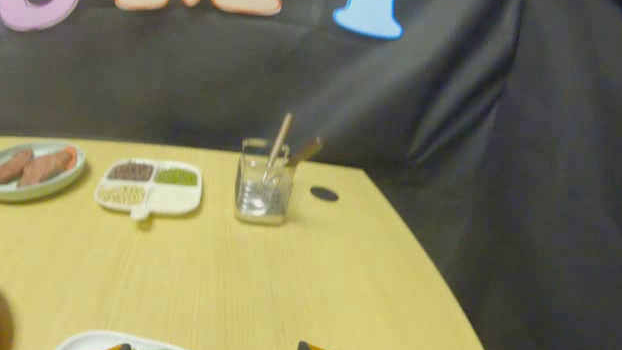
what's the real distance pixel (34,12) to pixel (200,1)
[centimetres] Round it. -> about 41 cm
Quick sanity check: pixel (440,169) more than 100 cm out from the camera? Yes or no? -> no
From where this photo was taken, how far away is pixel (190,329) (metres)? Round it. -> about 0.25 m
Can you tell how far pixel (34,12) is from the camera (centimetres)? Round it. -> about 48 cm
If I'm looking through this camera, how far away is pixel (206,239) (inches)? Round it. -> about 16 in
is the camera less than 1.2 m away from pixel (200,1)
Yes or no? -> yes
